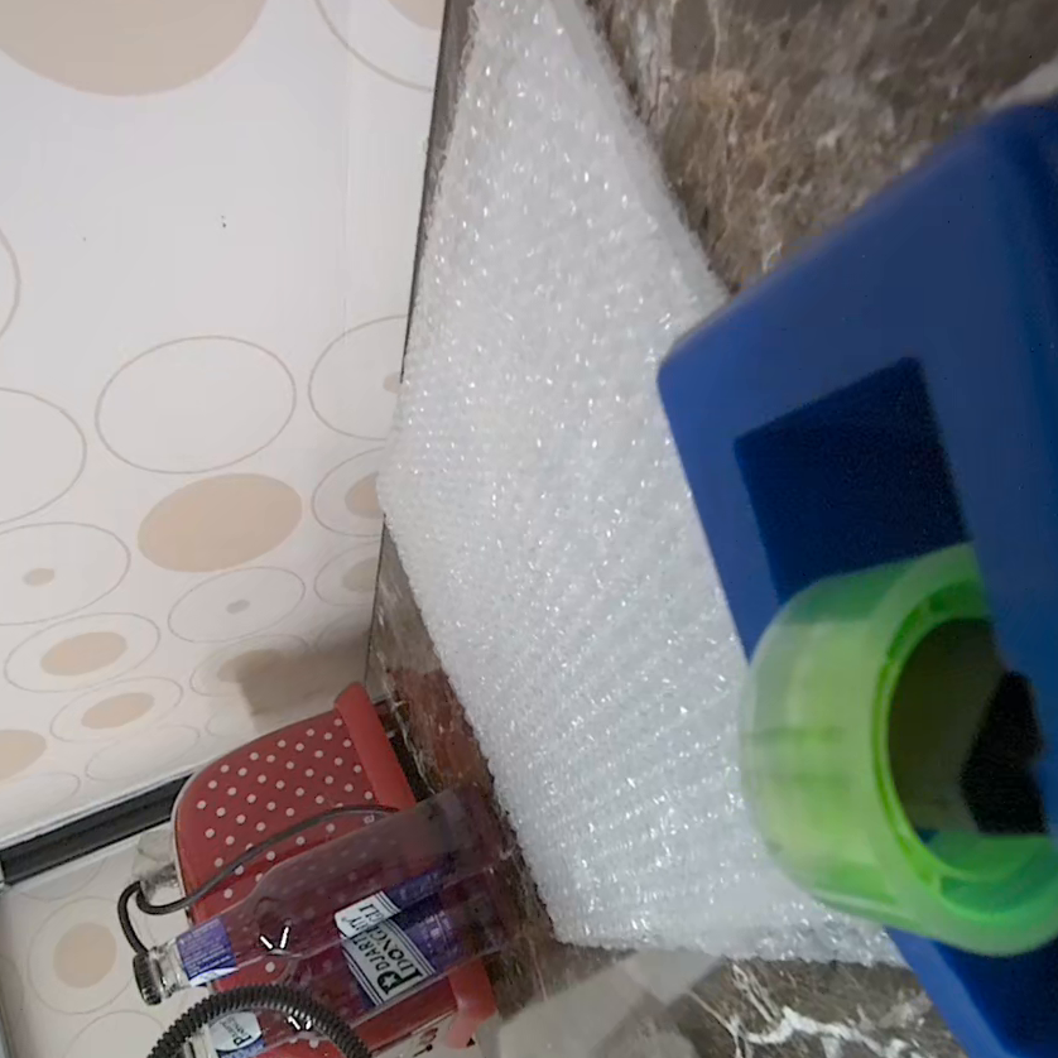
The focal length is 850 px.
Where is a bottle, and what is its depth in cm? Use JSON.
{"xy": [371, 874], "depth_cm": 49.4}
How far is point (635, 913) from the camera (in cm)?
35.0
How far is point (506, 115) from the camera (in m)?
0.254
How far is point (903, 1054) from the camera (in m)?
0.224
